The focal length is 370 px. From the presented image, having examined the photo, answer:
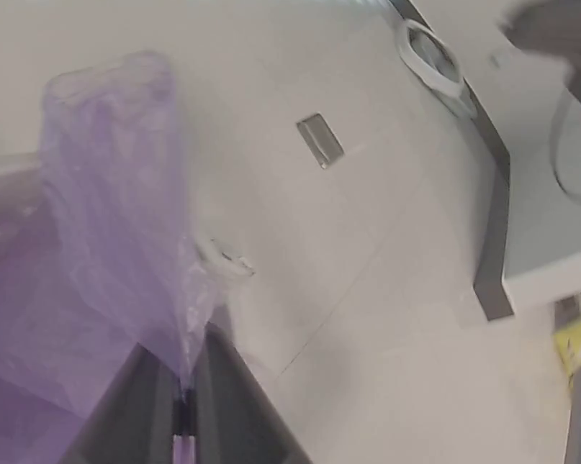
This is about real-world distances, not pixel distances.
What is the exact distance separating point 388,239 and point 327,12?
0.797 m

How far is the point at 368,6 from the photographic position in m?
1.507

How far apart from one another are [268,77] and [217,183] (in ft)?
1.108

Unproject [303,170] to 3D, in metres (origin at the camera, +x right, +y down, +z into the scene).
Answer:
(0.028, -0.121, 0.765)

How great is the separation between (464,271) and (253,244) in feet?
2.787

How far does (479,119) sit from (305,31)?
1.325 metres

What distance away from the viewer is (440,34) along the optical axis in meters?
1.802

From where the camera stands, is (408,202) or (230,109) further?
(408,202)

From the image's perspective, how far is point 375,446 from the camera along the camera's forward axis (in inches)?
27.27

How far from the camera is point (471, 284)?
1208 mm

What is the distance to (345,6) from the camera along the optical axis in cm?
130.4

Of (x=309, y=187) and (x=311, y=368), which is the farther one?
(x=309, y=187)

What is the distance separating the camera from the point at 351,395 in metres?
0.679

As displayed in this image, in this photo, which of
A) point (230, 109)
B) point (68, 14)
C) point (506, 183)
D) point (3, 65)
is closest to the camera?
point (3, 65)

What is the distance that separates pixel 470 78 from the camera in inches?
72.96

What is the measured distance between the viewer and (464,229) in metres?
1.309

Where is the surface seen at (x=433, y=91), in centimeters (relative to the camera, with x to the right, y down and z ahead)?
(66.1, -58.0, 159.8)

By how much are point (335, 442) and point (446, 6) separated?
1969mm

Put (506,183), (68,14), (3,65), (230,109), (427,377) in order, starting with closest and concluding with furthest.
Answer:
1. (3,65)
2. (68,14)
3. (230,109)
4. (427,377)
5. (506,183)

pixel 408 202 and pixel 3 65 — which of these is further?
pixel 408 202

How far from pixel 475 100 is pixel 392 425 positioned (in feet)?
5.645

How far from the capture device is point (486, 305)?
1.213 metres

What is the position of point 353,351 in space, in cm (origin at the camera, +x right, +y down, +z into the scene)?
(12.0, 21.8, 71.2)
